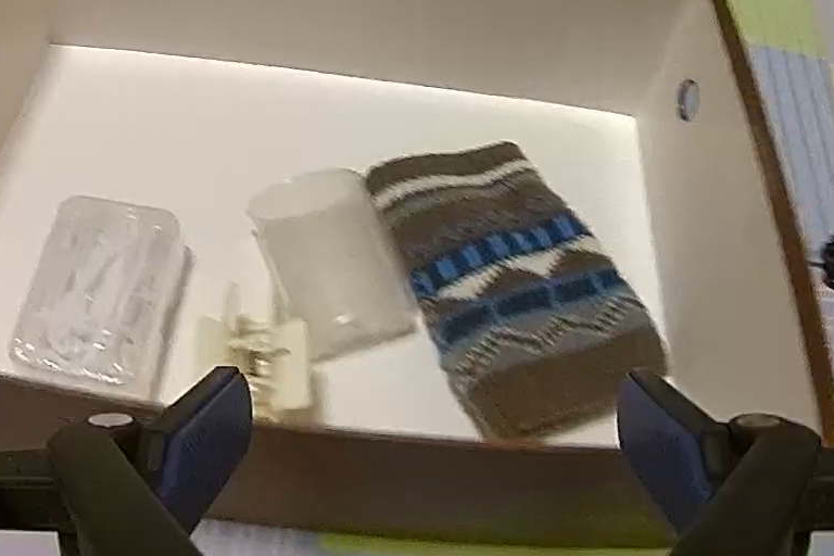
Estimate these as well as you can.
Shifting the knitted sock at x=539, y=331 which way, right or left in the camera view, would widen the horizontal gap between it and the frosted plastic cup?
Right
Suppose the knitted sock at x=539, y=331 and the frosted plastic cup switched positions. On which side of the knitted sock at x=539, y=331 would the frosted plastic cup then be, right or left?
Right
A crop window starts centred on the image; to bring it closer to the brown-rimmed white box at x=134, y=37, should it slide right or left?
Left
